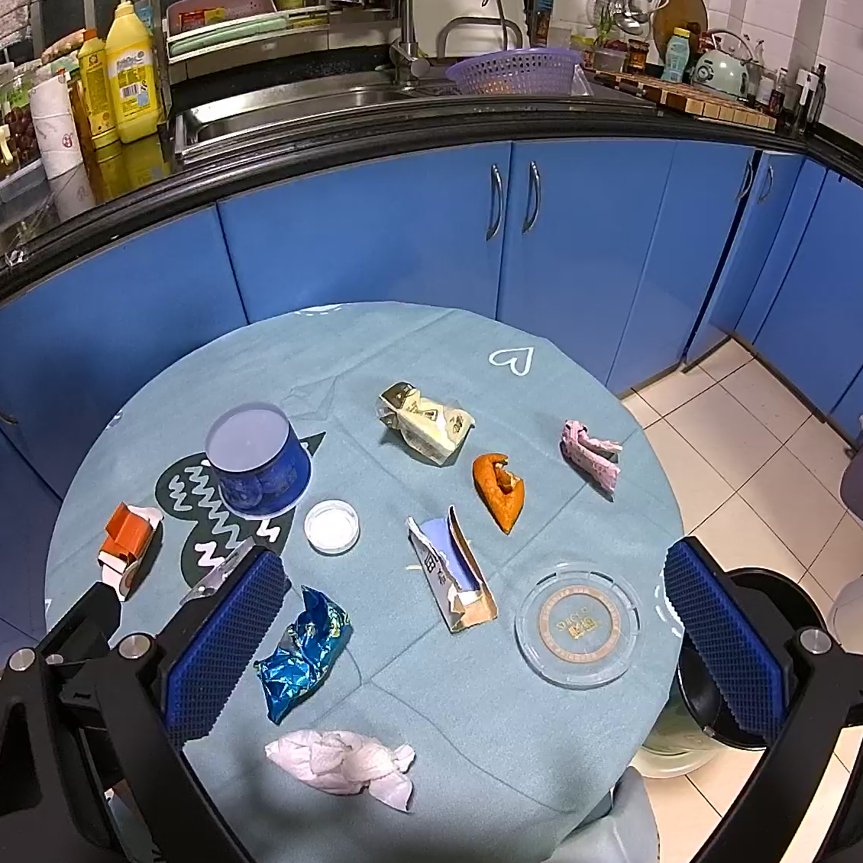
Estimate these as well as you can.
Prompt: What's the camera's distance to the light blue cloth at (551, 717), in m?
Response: Approx. 0.248 m

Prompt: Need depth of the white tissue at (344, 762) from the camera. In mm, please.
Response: Approx. 199 mm

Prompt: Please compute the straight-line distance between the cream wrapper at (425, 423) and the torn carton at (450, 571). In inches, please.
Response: Approx. 4.9 in

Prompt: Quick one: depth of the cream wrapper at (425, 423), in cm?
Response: Approx. 37.1 cm

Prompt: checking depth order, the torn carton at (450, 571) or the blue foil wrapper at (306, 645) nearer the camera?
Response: The blue foil wrapper

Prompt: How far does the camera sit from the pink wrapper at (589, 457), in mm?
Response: Approx. 357 mm

